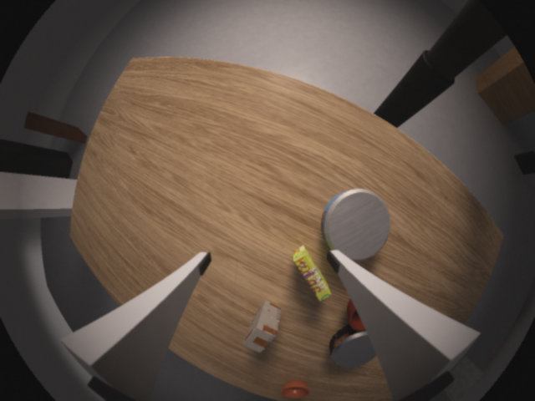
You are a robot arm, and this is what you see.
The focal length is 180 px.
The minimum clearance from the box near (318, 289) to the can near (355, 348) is 8.8 cm.
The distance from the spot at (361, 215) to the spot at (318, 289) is 9.6 cm.
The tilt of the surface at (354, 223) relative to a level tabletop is 0 degrees.
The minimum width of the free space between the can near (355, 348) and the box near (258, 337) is 9.9 cm.
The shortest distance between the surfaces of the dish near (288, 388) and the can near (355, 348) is 8.9 cm.
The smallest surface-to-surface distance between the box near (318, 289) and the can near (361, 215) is 2.6 cm.
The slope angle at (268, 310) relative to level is 90 degrees.
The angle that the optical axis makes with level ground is 82 degrees.
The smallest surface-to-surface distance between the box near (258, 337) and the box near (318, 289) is 6.0 cm.
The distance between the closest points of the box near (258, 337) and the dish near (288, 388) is 15.3 cm.
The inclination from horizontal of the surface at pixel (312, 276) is 0 degrees.
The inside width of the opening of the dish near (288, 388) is 4.9 cm.
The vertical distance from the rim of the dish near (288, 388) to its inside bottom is 2.0 cm.
